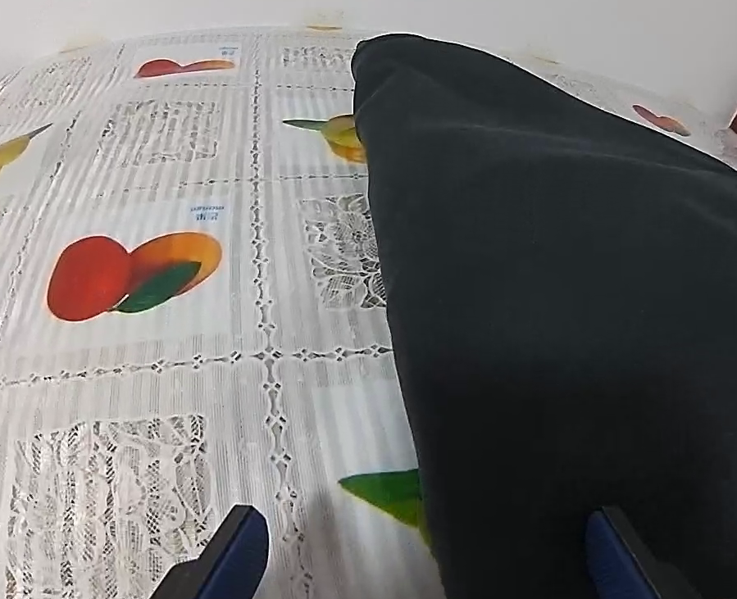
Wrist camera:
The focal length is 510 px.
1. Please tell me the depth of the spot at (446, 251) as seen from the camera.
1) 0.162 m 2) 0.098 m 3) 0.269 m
1
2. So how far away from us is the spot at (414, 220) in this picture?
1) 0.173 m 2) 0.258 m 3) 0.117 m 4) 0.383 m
1
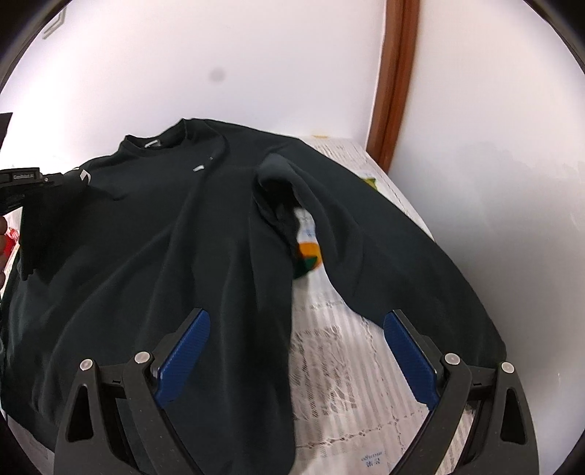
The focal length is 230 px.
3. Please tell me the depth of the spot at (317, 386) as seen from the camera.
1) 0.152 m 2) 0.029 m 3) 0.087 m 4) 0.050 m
1
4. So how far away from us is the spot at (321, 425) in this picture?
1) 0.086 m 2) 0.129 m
2
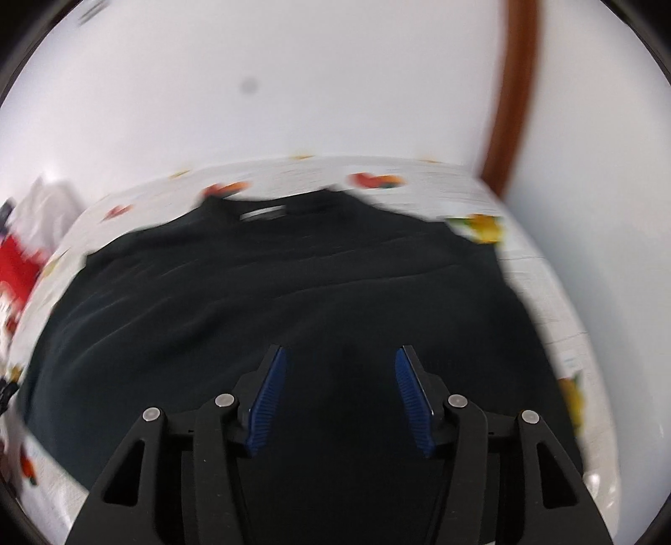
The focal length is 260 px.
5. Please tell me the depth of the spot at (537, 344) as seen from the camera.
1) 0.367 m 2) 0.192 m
2
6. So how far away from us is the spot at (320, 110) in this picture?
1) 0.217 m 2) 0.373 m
2
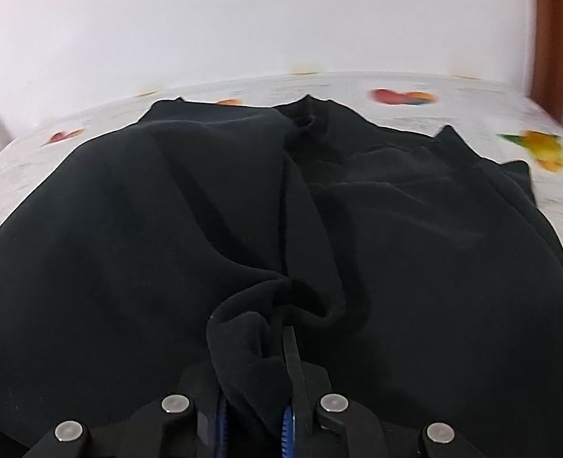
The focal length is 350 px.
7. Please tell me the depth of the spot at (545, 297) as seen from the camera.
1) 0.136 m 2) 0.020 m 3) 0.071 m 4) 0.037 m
1
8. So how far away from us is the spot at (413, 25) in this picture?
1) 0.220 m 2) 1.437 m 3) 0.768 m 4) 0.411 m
4
